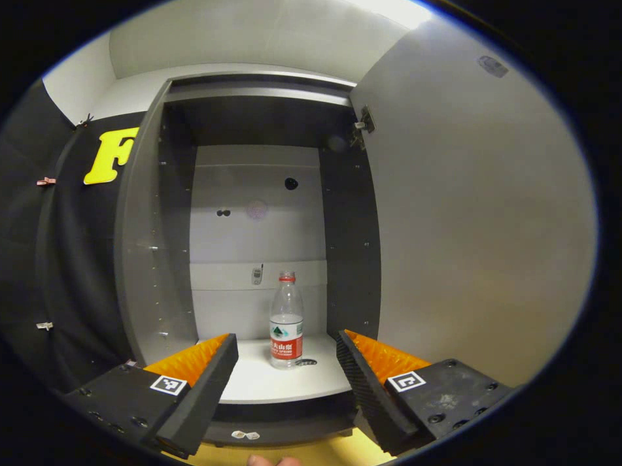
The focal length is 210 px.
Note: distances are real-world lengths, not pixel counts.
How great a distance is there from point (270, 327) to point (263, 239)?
253 mm

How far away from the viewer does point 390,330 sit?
0.27 metres

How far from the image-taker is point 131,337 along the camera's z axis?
15.6 cm

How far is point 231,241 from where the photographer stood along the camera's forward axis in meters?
0.49

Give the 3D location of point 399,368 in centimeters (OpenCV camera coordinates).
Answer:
(5.2, 8.3, 8.5)

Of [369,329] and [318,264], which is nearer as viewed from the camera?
[369,329]

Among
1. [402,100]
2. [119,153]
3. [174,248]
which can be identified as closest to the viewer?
[402,100]

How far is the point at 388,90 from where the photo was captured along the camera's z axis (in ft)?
0.77

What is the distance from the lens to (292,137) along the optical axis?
0.51m

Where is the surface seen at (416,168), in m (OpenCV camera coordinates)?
(0.133, -0.089, 0.226)

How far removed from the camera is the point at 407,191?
24.7 centimetres

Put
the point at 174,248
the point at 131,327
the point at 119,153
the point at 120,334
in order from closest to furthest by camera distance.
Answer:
1. the point at 131,327
2. the point at 174,248
3. the point at 120,334
4. the point at 119,153

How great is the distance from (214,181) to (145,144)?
296 mm

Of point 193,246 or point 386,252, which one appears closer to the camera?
point 386,252

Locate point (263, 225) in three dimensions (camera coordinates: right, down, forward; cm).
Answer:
(-12.0, -2.3, 52.3)

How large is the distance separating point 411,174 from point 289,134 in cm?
37.6

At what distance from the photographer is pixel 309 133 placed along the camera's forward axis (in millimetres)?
486

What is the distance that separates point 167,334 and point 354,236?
403 mm

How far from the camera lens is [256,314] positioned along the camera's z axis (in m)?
0.48

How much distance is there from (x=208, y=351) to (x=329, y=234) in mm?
450

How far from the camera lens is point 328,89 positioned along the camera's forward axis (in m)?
0.34

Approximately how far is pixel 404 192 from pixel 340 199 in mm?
220
